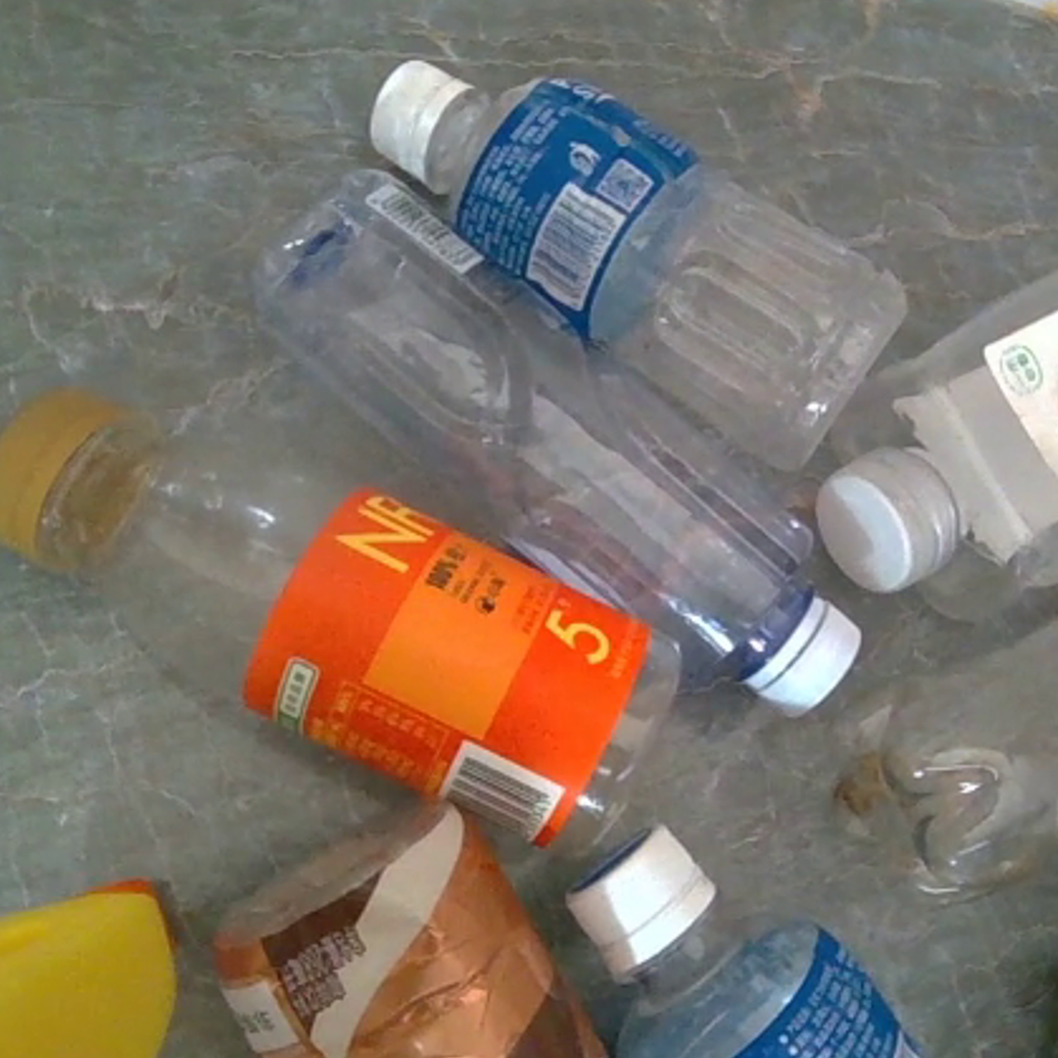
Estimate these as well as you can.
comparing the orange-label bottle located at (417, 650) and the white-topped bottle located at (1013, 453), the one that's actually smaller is the orange-label bottle.
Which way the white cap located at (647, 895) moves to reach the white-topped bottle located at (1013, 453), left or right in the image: right.
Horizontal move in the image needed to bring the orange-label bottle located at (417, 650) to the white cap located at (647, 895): right.
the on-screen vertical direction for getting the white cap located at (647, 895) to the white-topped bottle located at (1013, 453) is up
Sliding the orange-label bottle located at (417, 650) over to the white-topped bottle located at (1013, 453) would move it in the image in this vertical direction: up.
